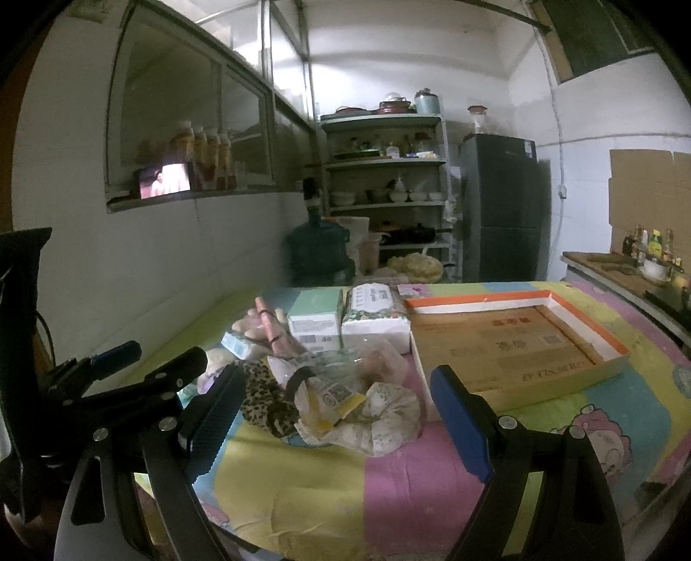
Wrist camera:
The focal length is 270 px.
Point (433, 95) vs point (140, 223): how much deeper into the scene is the first (cm)?
Answer:
121.8 cm
Give me the depth of point (192, 363). (in cm)
Answer:
14.7 cm
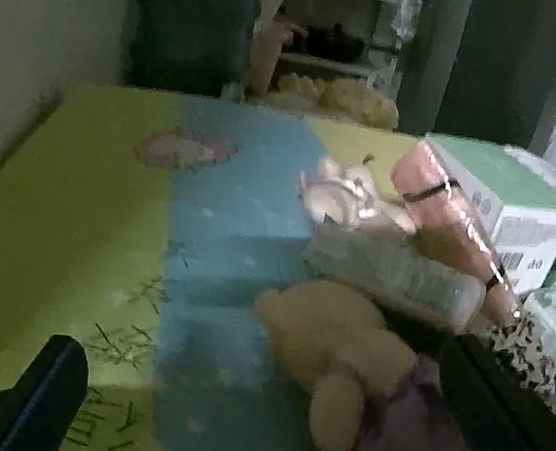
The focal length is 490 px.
Point (475, 200) vs point (340, 413): how much deeper into the scene is the first (cm)?
Answer:
9.5 cm
Give me the depth of point (423, 325). (in cm)
Answer:
18.9 cm
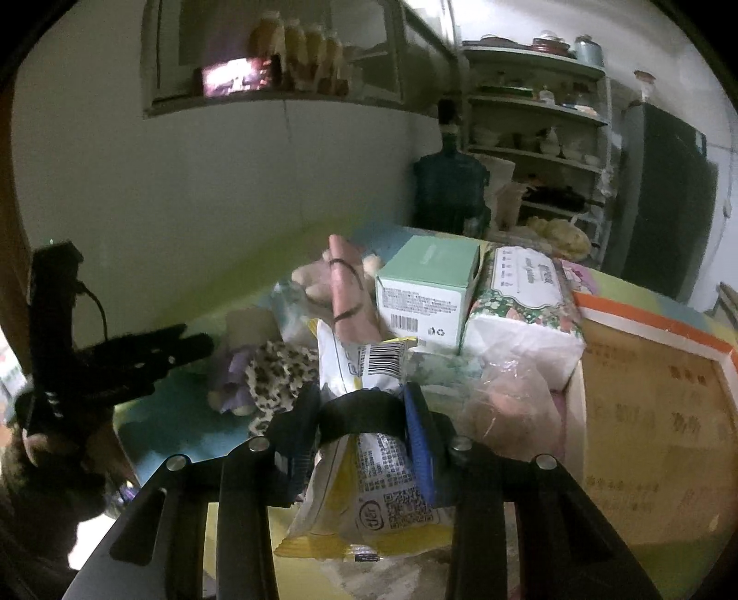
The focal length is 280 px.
Point (291, 311) vs point (284, 522): how much deeper into the scene is the first (cm)?
Answer:
7.9 cm
Give me the depth of point (425, 487). (in cm)
Answer:
6.9 cm
